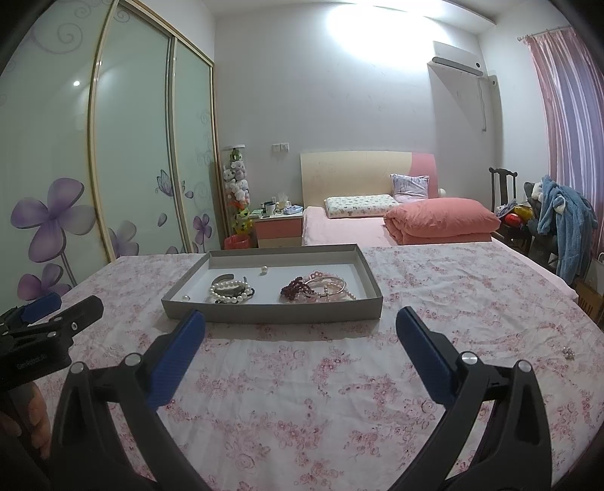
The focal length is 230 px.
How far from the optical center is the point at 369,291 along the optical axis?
1.124 ft

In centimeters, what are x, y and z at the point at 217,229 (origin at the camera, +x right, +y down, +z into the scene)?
(-85.9, -17.7, 227.2)

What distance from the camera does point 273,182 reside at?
2.328 meters

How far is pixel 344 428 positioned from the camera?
0.151 metres

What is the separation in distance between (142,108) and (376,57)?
2311mm

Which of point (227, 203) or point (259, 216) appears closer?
point (259, 216)

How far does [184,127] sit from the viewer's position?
154.6 cm

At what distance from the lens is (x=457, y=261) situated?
0.422 meters

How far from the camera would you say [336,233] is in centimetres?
158.9

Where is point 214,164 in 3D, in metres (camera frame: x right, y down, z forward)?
(-0.902, -0.855, 2.190)

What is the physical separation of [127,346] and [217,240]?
2113mm

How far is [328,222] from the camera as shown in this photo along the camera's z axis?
183.5 cm

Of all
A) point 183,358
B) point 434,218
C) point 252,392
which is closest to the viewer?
point 183,358

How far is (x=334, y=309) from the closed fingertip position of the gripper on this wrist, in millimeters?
167

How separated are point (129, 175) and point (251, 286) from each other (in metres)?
1.191

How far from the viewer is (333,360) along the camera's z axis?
232 millimetres

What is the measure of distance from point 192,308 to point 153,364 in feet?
0.860

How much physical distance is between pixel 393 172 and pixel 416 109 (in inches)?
32.39

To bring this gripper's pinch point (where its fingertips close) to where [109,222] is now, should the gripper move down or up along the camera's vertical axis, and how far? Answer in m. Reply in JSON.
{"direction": "up", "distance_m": 0.156}

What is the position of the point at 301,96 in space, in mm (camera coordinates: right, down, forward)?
(8, -1533, 2022)

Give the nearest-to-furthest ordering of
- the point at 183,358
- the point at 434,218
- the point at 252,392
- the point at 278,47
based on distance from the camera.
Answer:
the point at 183,358
the point at 252,392
the point at 434,218
the point at 278,47

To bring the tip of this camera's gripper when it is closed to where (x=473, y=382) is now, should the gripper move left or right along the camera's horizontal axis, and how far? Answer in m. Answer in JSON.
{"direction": "right", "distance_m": 0.054}

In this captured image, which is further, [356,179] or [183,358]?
[356,179]

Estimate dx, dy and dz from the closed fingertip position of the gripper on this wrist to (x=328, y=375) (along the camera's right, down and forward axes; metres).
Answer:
(0.027, 0.097, 0.083)

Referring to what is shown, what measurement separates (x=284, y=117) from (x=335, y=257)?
212.7cm

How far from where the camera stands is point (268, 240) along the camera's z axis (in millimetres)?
2192

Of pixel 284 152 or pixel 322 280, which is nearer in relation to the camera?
pixel 322 280
